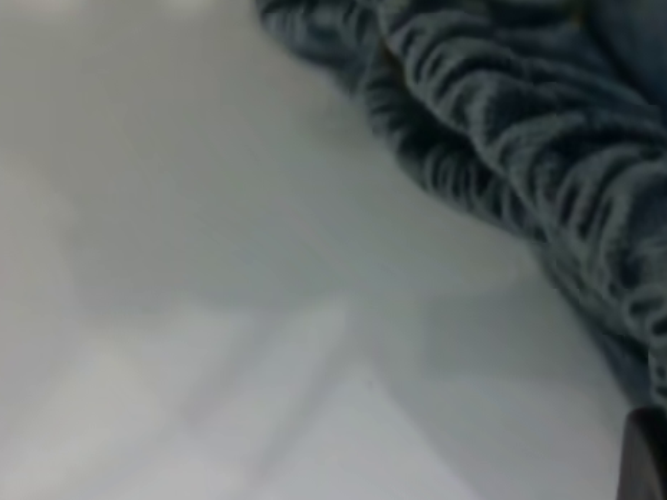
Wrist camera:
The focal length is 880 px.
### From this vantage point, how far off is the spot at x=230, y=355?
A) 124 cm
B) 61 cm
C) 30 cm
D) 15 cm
C

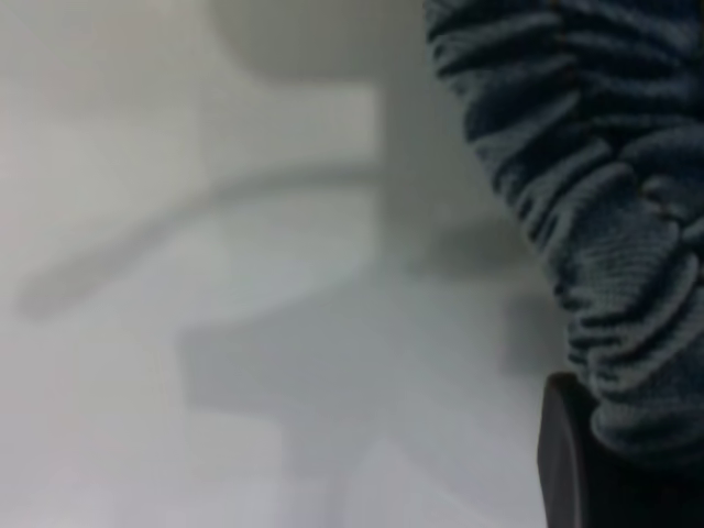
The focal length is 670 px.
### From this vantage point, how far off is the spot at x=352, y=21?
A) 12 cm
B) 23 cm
B

